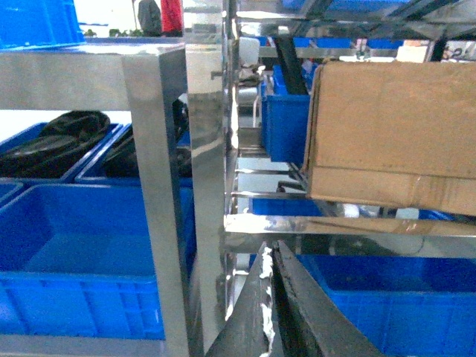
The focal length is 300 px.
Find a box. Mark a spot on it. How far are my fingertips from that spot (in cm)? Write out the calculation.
Where the fingertips would meet: pixel (274, 252), depth ~ 10.0 cm
Box: pixel (392, 133), depth ~ 41.3 cm
Forward = object depth - fingertip depth = 41.3 - 10.0 = 31.3 cm
Right of the fingertips ~ 18.9 cm
Down from the fingertips ~ -9.3 cm
Total distance = sqrt(forward**2 + right**2 + down**2) = sqrt(31.3**2 + 18.9**2 + (-9.3)**2) = 37.7 cm
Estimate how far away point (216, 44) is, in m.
0.296
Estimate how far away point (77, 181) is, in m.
0.847
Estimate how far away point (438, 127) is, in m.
0.398
